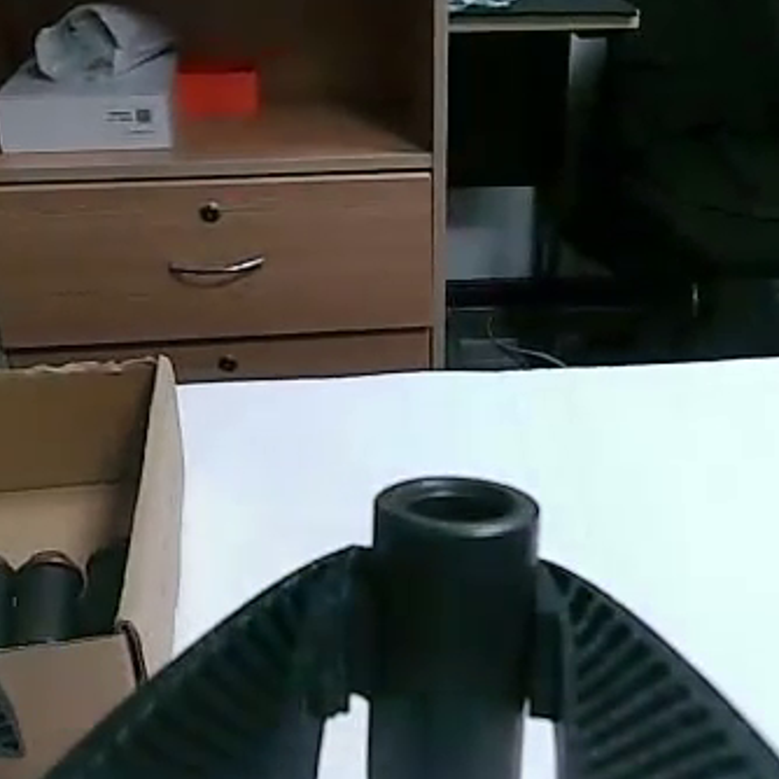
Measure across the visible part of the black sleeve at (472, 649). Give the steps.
Actual size ~ 2.0 cm
Endpoints: (375, 648), (536, 651)
Size in pixels = sqrt((536 - 375)**2 + (651 - 648)**2) = 161 px
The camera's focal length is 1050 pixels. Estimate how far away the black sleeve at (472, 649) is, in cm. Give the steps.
Distance from the camera = focal length * actual size / size in pixels = 1050 * 2.0 / 161 = 13.0 cm
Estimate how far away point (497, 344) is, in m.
1.539
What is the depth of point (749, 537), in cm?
34.6
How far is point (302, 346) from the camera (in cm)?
103.4
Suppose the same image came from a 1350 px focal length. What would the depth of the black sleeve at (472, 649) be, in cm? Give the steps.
Distance from the camera = focal length * actual size / size in pixels = 1350 * 2.0 / 161 = 16.8 cm
